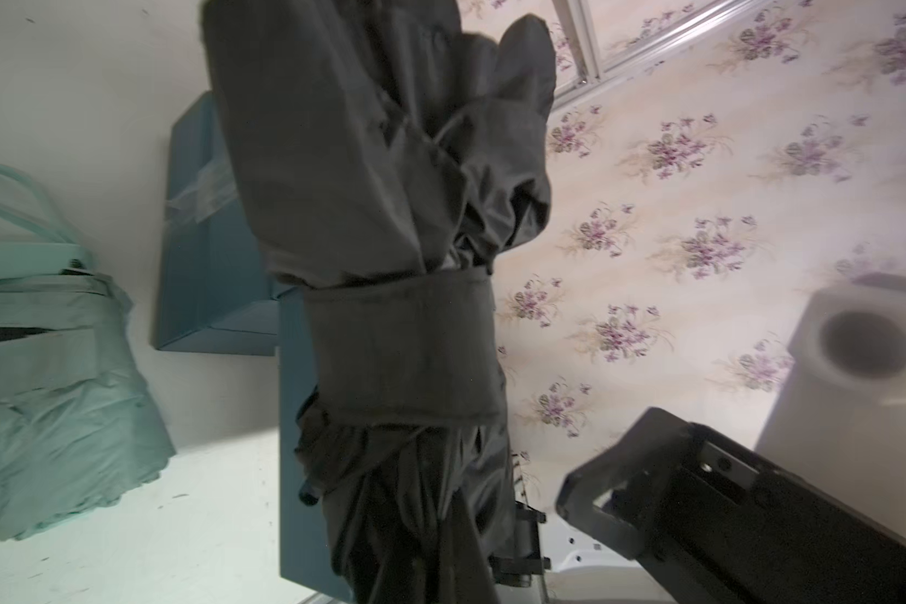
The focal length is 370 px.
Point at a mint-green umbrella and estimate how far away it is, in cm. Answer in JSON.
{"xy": [57, 396], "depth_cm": 21.2}
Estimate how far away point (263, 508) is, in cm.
34.6
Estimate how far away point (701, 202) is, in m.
0.762
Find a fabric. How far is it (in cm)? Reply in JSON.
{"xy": [381, 198], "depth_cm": 7.0}
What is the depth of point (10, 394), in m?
0.207
